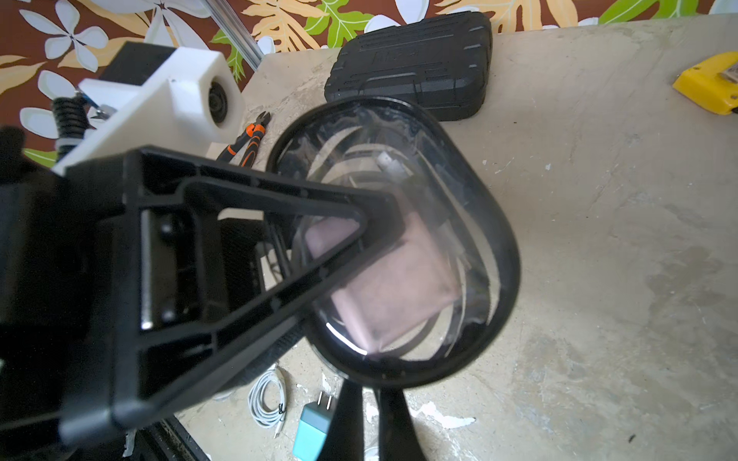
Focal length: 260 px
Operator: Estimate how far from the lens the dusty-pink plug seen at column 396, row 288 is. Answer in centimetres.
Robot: Roughly 8cm from the viewpoint.
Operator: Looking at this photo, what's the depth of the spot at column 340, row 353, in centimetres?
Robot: I'd estimate 8cm.
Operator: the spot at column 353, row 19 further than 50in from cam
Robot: Nope.
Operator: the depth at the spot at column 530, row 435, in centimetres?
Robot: 23cm.
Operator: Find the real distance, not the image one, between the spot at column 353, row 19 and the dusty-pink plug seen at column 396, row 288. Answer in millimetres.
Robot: Around 610mm, point to point.
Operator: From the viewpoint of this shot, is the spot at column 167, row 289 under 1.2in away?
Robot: Nope.
